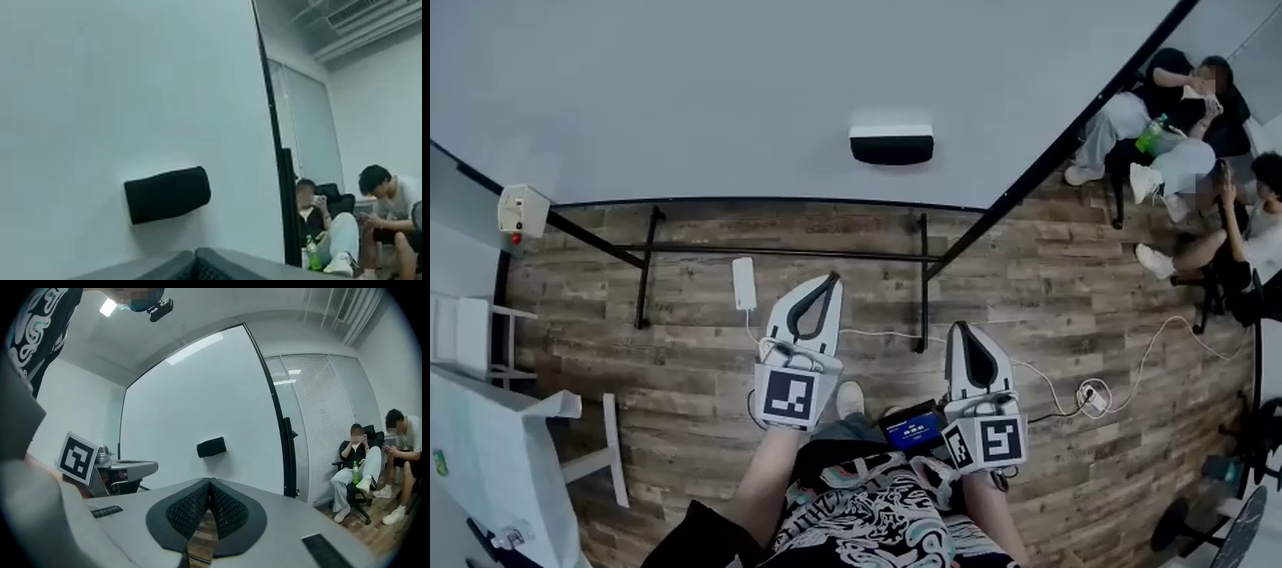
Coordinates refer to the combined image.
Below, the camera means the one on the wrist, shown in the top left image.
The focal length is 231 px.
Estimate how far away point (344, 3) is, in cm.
276.3
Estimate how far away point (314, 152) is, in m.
2.603
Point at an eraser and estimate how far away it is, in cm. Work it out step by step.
Pixel: (166, 194)
Edges: (163, 172), (172, 217)
Apparent size = sqrt((172 - 163)^2 + (217 - 172)^2) = 46 px
Physical size: about 5.6 cm
Distance = focal length * physical size / apparent size = 231 * 5.6 / 46 = 28.1 cm
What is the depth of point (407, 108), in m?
2.396
